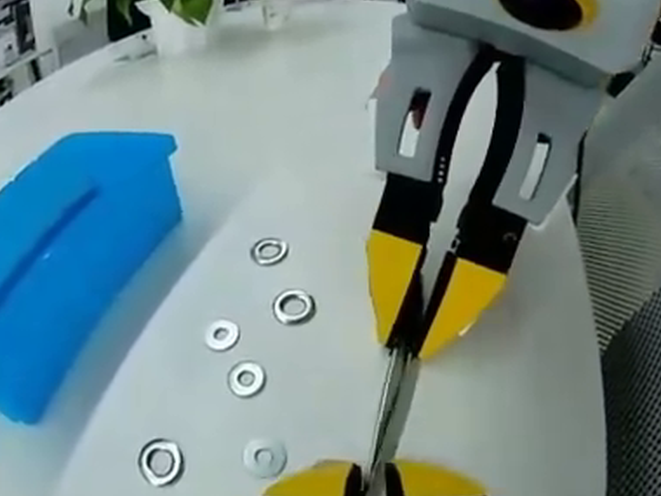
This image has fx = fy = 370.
Q1. What's the camera's distance to the tweezers at pixel (x=390, y=394)? I need it in inches. Just the number.
A1. 5.3

Q2. is the point at (x=543, y=319) behind the point at (x=600, y=134) depth-wise
A2. no

Q3. So how far away from us is the point at (x=374, y=354) in this picture? I need it in inches. Just the number.
A3. 5.8

Q4. Find the depth of the point at (x=258, y=183). I need it in inches. Just the number.
A4. 9.5

Q5. depth of the point at (x=286, y=108)
I need it in inches. Just the number.
A5. 13.3

Q6. What distance separates the point at (x=77, y=423) from the camera? I need it in inches. Just the number.
A6. 4.7

Q7. Looking at this photo, what's the depth of the point at (x=574, y=467)? I need it in inches. Just the number.
A7. 4.1

